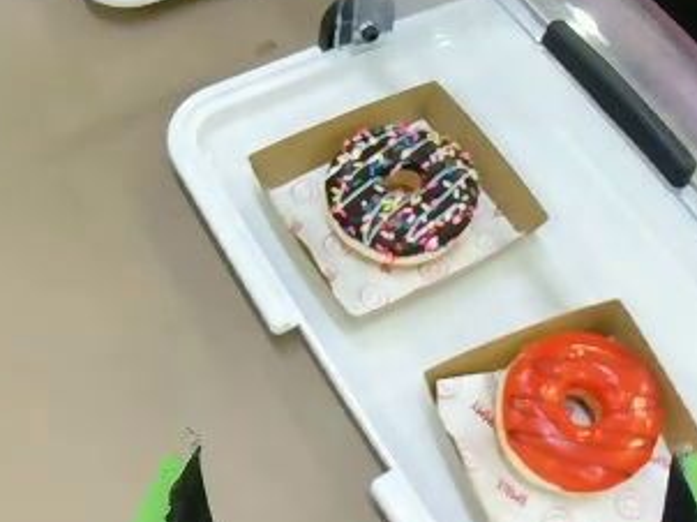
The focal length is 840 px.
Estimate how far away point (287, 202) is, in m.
0.505
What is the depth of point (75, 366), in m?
0.453
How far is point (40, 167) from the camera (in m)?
0.520
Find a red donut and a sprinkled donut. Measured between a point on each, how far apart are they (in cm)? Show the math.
Red donut: at (573, 375), depth ~ 44.8 cm
Sprinkled donut: at (400, 179), depth ~ 50.1 cm
Difference across the image ~ 14.6 cm
Depth difference = 50.1 - 44.8 = 5.3 cm
Straight-line distance = sqrt(difference across the image**2 + depth difference**2) = sqrt(14.6**2 + 5.3**2) = 15.5 cm
